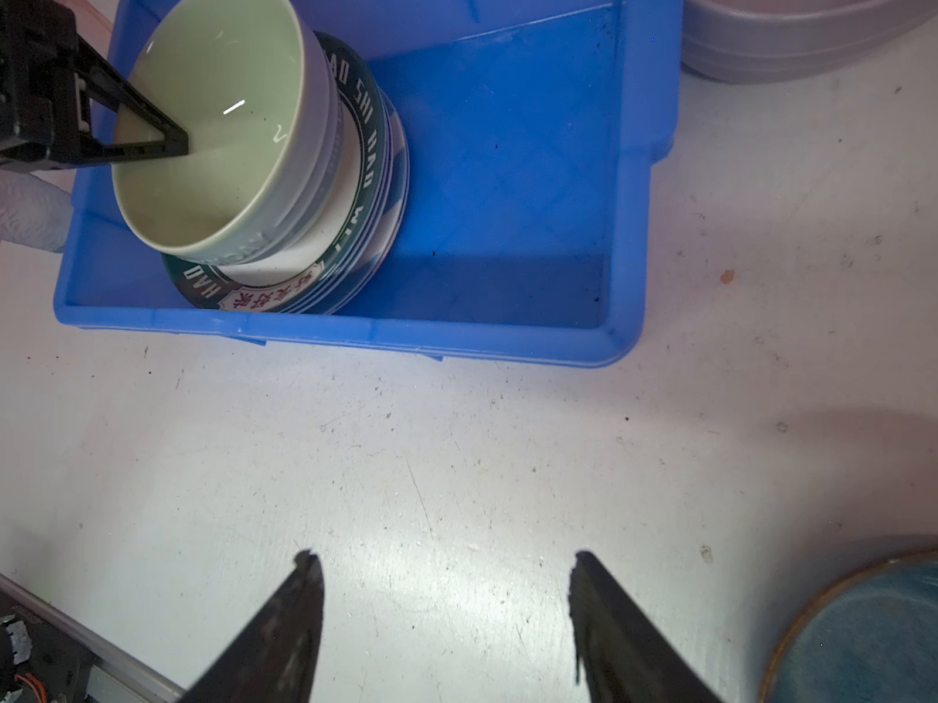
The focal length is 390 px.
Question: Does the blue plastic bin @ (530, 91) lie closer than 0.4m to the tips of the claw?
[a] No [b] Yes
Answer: [b] Yes

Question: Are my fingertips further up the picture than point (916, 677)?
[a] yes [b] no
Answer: [a] yes

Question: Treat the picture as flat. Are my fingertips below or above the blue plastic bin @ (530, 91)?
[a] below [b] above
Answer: [a] below

